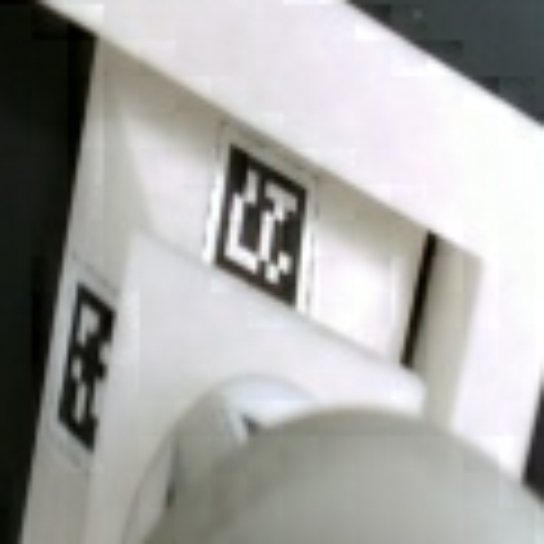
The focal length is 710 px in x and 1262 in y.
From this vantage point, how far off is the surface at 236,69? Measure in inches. 6.0 in
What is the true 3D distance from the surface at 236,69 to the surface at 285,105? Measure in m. 0.011 m
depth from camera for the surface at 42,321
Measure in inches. 7.2 in
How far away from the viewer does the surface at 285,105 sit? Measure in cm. 15.4 cm
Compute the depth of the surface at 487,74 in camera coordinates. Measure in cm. 19.1 cm
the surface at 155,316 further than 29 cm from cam no
